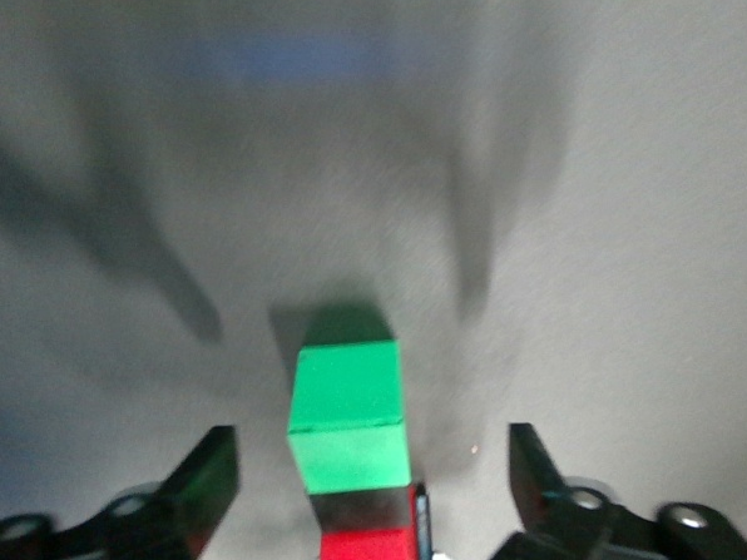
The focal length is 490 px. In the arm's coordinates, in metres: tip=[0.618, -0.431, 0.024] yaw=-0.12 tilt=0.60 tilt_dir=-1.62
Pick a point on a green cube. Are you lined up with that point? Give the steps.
Green cube: at (346, 432)
Spot straight below the gripper: (374, 458)
Gap right in the picture ~ -0.006 m
Gap up in the picture ~ 0.031 m
Picture right, in the arm's axes = (cos(yaw), sin(yaw)) = (cos(-0.12), sin(-0.12)) = (0.993, -0.120)
Picture up, in the arm's axes = (-sin(yaw), cos(yaw)) = (0.120, 0.993)
Move = gap right * picture right + gap up * picture up = -0.006 * (0.993, -0.120) + 0.031 * (0.120, 0.993) = (-0.002, 0.032) m
Target = tip + move = (0.618, -0.431) + (-0.002, 0.032) = (0.616, -0.399) m
Length of the move = sqrt((-0.002)**2 + 0.032**2) = 0.032 m
Lined up (within 0.02 m)? 0.032 >= 0.02, so no
